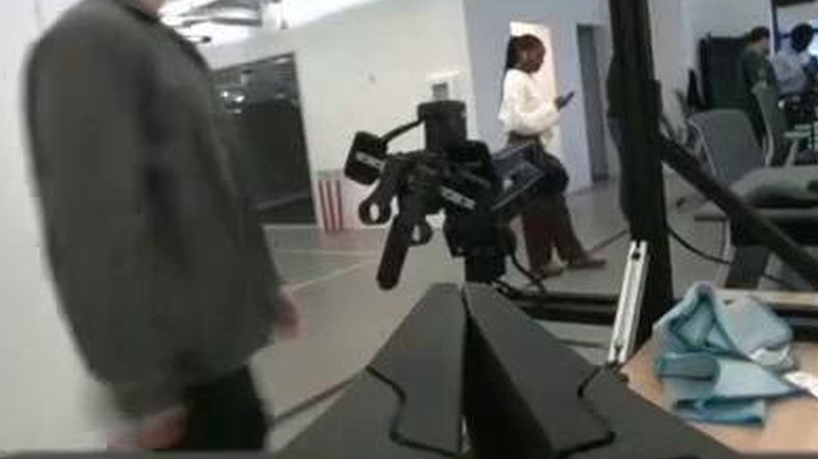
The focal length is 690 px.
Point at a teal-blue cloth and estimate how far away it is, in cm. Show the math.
Position in the image: (724, 359)
Edges: (659, 354), (791, 354)
Size in pixels = 791 - 659 = 132 px
Physical size ≈ 13.4 cm
Distance = focal length · physical size / size in pixels = 690 · 13.4 / 132 = 70.0 cm
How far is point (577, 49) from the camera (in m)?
5.830
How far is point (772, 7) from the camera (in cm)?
522.0
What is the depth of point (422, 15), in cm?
581.8
